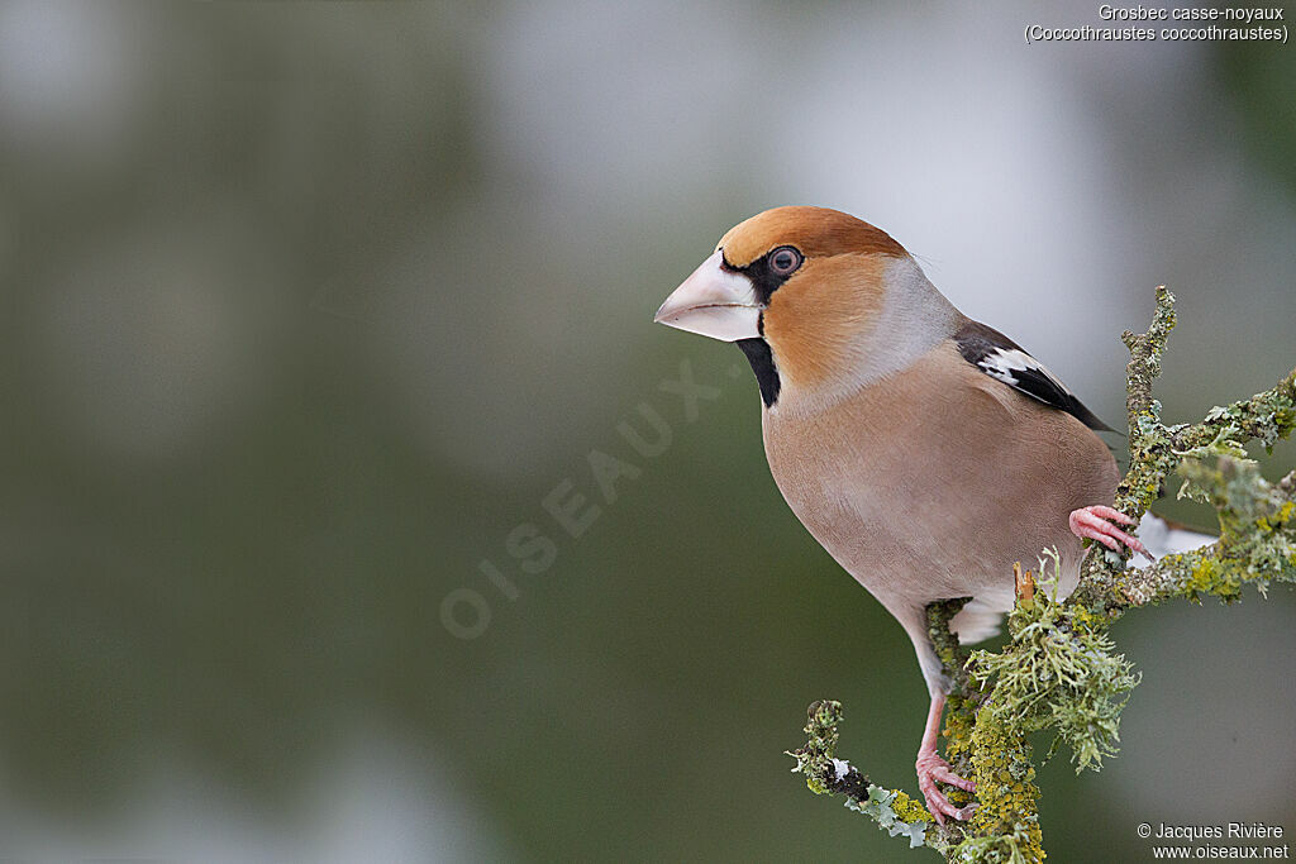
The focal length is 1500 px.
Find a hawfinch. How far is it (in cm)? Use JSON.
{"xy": [905, 430], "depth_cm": 29.5}
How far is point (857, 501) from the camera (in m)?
0.296
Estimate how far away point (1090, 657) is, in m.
0.249
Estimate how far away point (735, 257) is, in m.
0.300
